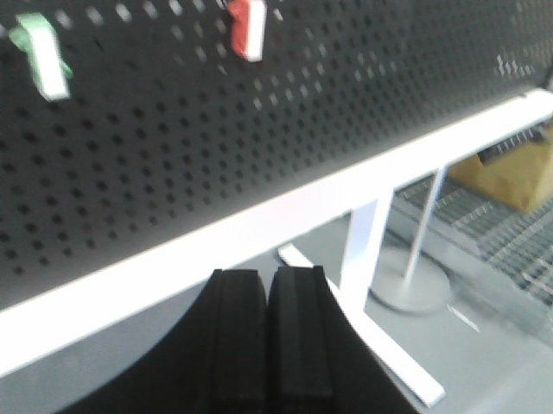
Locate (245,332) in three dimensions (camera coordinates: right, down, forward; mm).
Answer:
(-4, 28, 82)

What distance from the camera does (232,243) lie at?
0.38 metres

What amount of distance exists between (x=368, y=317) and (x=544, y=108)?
0.83m

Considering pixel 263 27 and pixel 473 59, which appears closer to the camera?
pixel 263 27

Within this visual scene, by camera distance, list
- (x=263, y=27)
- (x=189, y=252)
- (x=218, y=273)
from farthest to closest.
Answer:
(x=189, y=252)
(x=263, y=27)
(x=218, y=273)

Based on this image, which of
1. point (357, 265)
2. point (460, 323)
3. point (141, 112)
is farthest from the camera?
point (460, 323)

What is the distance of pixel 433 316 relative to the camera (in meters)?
1.35

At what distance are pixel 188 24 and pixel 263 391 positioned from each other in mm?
251

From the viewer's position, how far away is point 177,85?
0.29 metres

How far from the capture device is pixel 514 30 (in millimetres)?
531

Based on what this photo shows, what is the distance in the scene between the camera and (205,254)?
36.9 cm

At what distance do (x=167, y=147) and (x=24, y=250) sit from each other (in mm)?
117

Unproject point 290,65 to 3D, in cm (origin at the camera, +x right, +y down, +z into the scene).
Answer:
(2.0, -9.9, 34.2)

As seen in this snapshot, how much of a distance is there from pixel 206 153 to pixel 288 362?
0.885 feet

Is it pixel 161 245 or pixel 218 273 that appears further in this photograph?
pixel 161 245

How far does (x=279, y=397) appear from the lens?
0.07m

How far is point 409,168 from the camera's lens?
49.6 cm

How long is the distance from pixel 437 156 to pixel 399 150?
54 millimetres

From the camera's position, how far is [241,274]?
0.10m

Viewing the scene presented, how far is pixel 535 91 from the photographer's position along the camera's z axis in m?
0.66

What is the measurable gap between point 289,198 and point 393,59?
0.17m

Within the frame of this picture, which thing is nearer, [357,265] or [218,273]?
[218,273]

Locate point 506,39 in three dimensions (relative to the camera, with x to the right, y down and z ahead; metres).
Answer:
(0.296, -0.183, 0.528)
